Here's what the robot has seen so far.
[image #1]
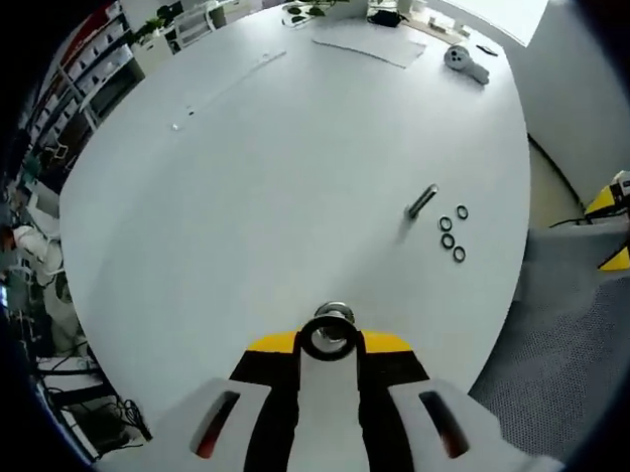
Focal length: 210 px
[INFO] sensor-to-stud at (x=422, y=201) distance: 19.1 cm
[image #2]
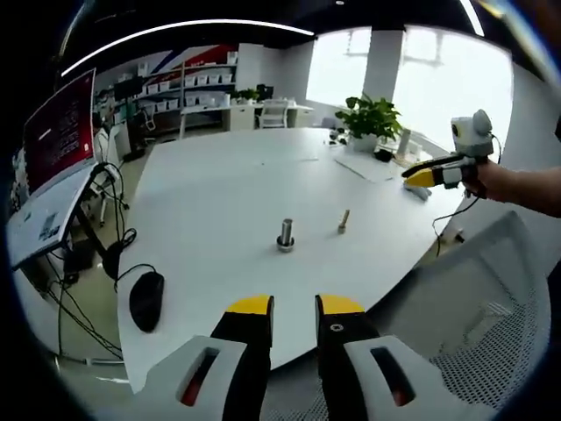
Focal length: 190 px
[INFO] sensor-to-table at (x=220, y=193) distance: 50.6 cm
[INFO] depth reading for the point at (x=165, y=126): 302.4 cm
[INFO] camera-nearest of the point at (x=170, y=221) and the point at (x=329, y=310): the point at (x=329, y=310)
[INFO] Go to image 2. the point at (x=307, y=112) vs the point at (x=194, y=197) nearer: the point at (x=194, y=197)
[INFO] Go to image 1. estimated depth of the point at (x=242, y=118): 28.3 cm
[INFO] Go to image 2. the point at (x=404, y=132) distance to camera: 113.1 cm
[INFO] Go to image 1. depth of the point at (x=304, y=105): 28.3 cm
